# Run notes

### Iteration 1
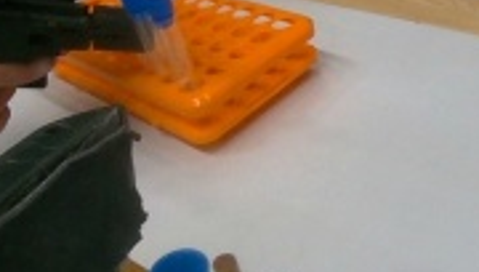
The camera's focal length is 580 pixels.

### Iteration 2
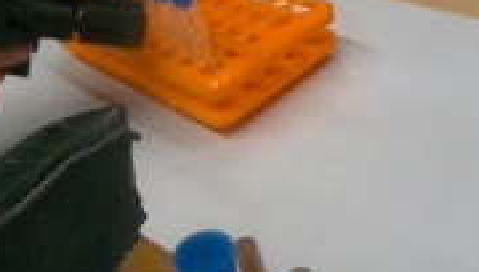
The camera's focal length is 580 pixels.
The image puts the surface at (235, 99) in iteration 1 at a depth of 41.5 cm.
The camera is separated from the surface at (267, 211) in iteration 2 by 34.3 cm.
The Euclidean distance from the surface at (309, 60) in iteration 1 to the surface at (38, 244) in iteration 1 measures 38.3 cm.
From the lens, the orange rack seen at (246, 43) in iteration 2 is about 40.3 cm away.
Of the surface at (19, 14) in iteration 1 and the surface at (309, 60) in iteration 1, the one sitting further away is the surface at (309, 60) in iteration 1.
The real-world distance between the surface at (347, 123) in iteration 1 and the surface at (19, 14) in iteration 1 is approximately 21.4 cm.
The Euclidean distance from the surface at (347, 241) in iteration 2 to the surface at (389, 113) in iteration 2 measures 10.9 cm.
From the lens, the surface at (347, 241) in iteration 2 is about 30.9 cm away.
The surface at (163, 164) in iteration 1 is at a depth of 41.8 cm.
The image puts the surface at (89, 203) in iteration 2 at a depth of 8.2 cm.
